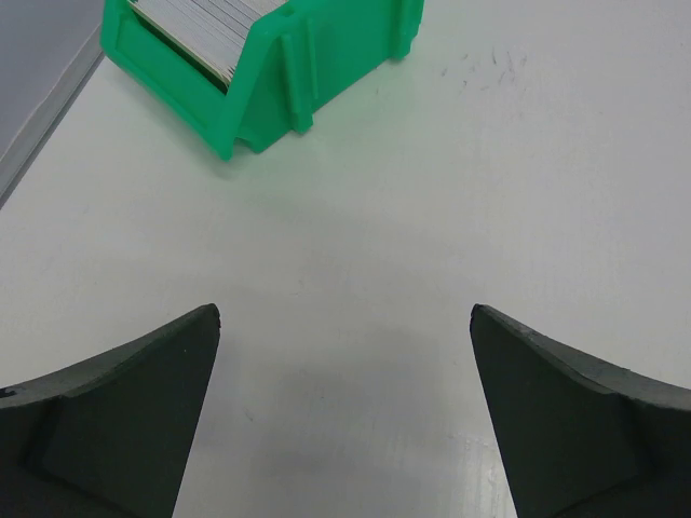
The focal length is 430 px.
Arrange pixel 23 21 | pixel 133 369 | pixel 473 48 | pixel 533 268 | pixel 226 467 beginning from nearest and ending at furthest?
pixel 133 369 < pixel 226 467 < pixel 533 268 < pixel 473 48 < pixel 23 21

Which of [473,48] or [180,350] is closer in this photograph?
[180,350]

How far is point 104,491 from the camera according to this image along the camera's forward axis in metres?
0.081

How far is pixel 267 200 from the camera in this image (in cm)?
23.7

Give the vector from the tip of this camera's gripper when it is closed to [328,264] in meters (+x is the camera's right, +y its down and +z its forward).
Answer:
(-0.006, -0.018, 0.070)

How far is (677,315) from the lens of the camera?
0.667 ft

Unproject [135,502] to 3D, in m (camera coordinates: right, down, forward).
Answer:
(-0.046, 0.052, 0.093)

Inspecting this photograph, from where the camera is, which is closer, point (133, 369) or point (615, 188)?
point (133, 369)

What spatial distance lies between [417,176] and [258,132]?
0.093m

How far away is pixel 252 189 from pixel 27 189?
13.1 centimetres

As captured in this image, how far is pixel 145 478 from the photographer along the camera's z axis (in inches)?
3.81

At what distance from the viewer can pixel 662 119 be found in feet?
0.845

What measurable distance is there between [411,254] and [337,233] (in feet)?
0.134

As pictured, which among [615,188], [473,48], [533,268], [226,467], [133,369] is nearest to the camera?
[133,369]

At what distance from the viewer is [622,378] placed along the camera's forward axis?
0.083 metres

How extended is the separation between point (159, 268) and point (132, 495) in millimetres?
147

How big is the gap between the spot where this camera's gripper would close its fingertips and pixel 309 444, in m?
0.070

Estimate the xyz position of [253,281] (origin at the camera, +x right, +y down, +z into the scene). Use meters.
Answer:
(-0.046, 0.008, 0.216)

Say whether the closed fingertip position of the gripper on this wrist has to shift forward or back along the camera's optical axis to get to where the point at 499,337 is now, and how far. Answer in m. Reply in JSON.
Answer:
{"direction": "back", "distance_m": 0.027}

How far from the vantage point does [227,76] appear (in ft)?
0.670

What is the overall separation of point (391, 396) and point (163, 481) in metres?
0.108

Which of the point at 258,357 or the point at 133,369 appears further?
the point at 258,357

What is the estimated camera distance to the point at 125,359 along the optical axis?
95mm

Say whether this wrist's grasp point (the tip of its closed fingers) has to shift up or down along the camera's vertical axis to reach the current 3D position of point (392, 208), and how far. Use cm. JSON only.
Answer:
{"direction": "up", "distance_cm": 4.9}

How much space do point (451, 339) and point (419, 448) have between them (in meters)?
0.051

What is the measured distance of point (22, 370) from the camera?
19.9 cm

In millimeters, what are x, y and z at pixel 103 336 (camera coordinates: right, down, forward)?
(-117, 34, 205)
